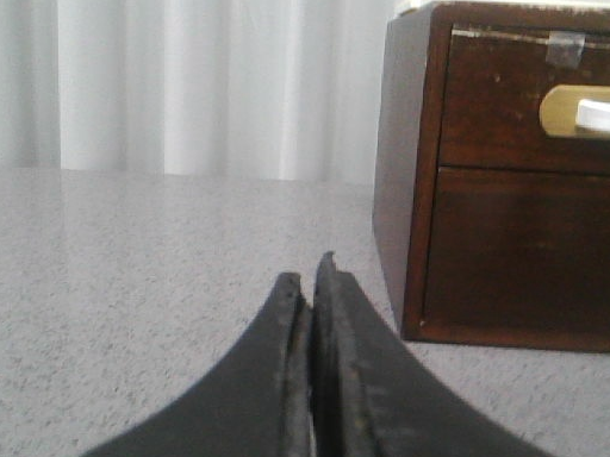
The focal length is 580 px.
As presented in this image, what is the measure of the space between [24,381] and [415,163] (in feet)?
0.822

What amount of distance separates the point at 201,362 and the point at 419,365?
0.924ft

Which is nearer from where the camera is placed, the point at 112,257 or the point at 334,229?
the point at 112,257

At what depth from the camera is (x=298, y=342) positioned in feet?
0.340

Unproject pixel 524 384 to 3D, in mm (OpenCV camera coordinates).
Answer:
(126, 89, 342)

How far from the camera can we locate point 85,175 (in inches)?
31.23

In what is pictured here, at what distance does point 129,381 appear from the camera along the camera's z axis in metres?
0.331

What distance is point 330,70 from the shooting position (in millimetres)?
745

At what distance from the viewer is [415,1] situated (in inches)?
15.85

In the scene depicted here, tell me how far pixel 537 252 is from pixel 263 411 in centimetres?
32.6

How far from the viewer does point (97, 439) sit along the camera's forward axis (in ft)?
0.935

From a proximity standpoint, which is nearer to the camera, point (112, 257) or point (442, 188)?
point (442, 188)

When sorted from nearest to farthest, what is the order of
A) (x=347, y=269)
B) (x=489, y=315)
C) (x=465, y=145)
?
(x=465, y=145), (x=489, y=315), (x=347, y=269)

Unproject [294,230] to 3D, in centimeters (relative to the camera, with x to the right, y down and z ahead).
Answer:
(-1.0, 0.2, 60.1)

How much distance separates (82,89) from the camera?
2.501ft

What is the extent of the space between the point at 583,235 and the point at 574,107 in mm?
78

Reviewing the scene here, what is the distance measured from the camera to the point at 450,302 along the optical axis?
0.373m

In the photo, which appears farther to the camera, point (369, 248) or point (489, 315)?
point (369, 248)

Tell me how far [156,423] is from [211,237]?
1.652 feet

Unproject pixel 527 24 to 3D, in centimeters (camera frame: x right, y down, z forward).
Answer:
(12.6, -11.6, 32.2)

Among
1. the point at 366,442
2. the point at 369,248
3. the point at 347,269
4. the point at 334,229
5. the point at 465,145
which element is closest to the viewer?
the point at 366,442

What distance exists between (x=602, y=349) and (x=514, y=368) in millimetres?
66

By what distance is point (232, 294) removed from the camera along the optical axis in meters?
0.442
